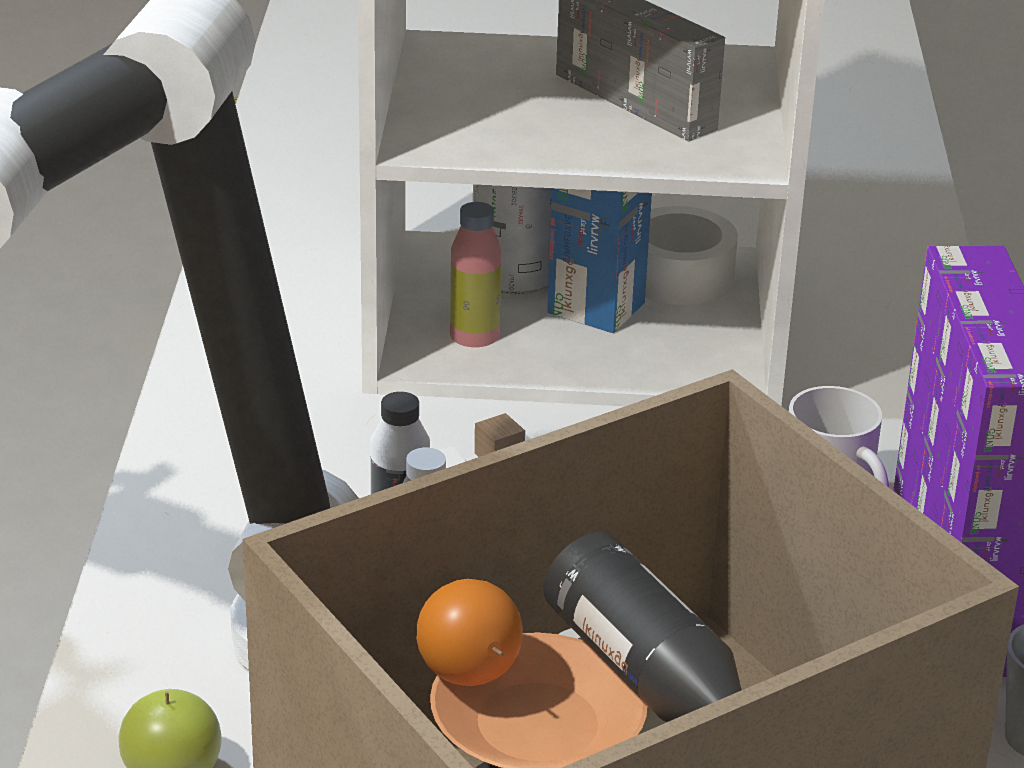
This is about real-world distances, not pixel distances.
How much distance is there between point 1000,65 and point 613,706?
3238mm

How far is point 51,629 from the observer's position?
3009 millimetres

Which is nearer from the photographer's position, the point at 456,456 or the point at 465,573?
the point at 465,573

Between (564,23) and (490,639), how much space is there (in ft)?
2.44

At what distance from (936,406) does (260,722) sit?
56.1cm

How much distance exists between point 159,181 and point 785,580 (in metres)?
2.53

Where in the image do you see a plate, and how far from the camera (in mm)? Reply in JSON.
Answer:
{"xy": [541, 707], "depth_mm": 1535}

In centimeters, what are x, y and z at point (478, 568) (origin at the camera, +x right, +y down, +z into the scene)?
(-2.3, 12.9, 163.0)

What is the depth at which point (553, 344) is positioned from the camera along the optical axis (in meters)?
2.11

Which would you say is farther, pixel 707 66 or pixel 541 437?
pixel 707 66

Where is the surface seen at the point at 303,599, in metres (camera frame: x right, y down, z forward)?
(-0.131, 0.135, 1.458)

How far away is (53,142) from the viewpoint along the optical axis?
56.81 inches

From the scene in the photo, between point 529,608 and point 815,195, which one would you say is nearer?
point 529,608

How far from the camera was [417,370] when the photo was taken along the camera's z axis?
2.07 meters

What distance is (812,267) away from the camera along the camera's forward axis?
89.22 inches

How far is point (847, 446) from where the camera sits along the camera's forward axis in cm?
186.3

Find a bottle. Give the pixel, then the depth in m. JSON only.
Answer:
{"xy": [639, 627], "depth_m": 1.491}

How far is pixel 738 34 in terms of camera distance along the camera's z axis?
8.928 ft

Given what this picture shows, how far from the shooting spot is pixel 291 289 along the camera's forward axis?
2.21 metres
